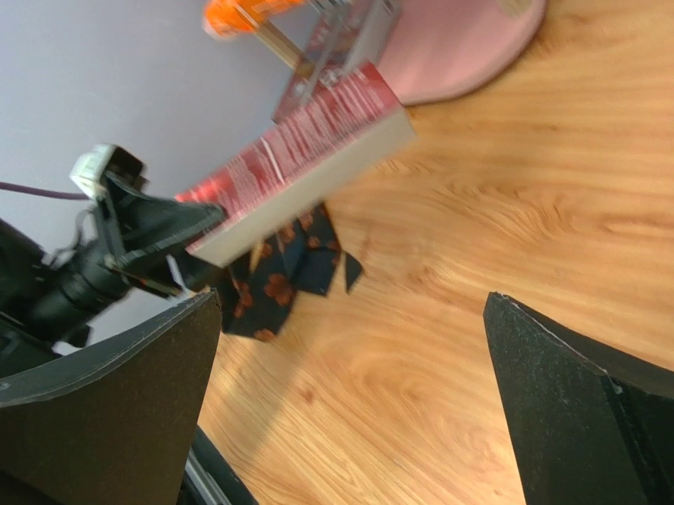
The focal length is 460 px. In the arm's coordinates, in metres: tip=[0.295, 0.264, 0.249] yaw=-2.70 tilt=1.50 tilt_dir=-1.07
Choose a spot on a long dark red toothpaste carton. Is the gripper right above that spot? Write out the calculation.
Long dark red toothpaste carton: at (343, 132)
Going straight down, the gripper lands at: (578, 434)
Error right in the image ≈ -0.068 m
Error up in the image ≈ 0.196 m
Image right, in the arm's axes = (cos(yaw), sin(yaw)) = (cos(-2.70), sin(-2.70)) = (-0.904, -0.427)
Image up, in the arm's axes = (-sin(yaw), cos(yaw)) = (0.427, -0.904)
Move = error right × image right + error up × image up = -0.068 × (-0.904, -0.427) + 0.196 × (0.427, -0.904) = (0.145, -0.148) m
New position = tip + move = (0.295, 0.264) + (0.145, -0.148) = (0.440, 0.116) m
Length of the move = √(0.145² + (-0.148)²) = 0.207 m
Lined up (within 0.02 m)? 0.207 ≥ 0.02, so no
